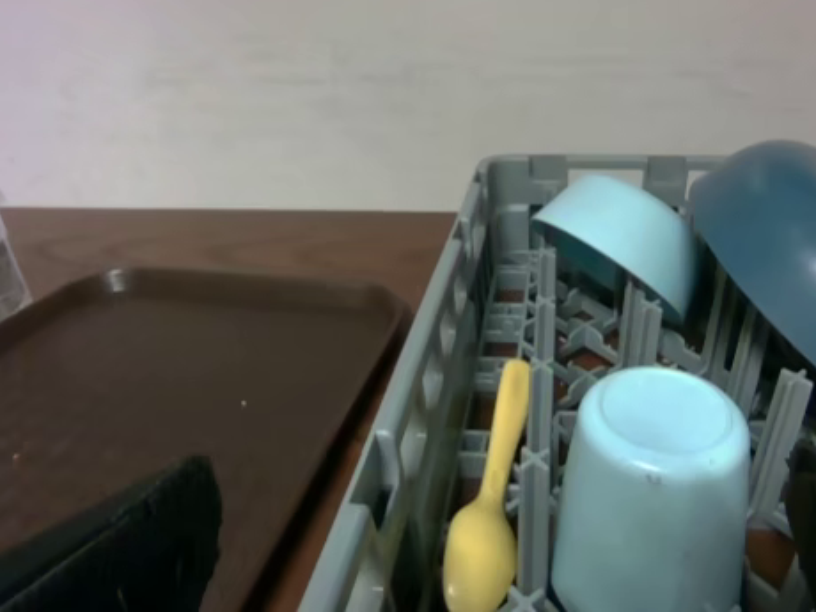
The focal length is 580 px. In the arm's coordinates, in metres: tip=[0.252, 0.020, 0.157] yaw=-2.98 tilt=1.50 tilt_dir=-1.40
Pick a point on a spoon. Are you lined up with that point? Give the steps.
Spoon: at (479, 566)
Spot straight below the gripper: below the image
Gap right in the image ≈ -0.013 m
Gap up in the image ≈ 0.086 m
Image right, in the arm's axes = (cos(yaw), sin(yaw)) = (cos(-2.98), sin(-2.98)) = (-0.987, -0.161)
Image up, in the arm's axes = (-sin(yaw), cos(yaw)) = (0.161, -0.987)
Move = gap right · image right + gap up · image up = -0.013 · (-0.987, -0.161) + 0.086 · (0.161, -0.987) = (0.027, -0.083) m
New position = tip + move = (0.252, 0.020) + (0.027, -0.083) = (0.279, -0.063) m
Length of the move = √(0.027² + (-0.083)²) = 0.087 m
Lined up (within 0.02 m)? 0.087 ≥ 0.02, so no
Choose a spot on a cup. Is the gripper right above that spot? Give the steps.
Cup: at (657, 470)
Spot straight below the gripper: below the image
Gap right in the image ≈ 0.048 m
Gap up in the image ≈ 0.062 m
Image right, in the arm's axes = (cos(yaw), sin(yaw)) = (cos(-2.98), sin(-2.98)) = (-0.987, -0.161)
Image up, in the arm's axes = (-sin(yaw), cos(yaw)) = (0.161, -0.987)
Move = gap right · image right + gap up · image up = 0.048 · (-0.987, -0.161) + 0.062 · (0.161, -0.987) = (-0.037, -0.069) m
New position = tip + move = (0.252, 0.020) + (-0.037, -0.069) = (0.215, -0.049) m
Length of the move = √((-0.037)² + (-0.069)²) = 0.078 m
Lined up (within 0.02 m)? 0.078 ≥ 0.02, so no
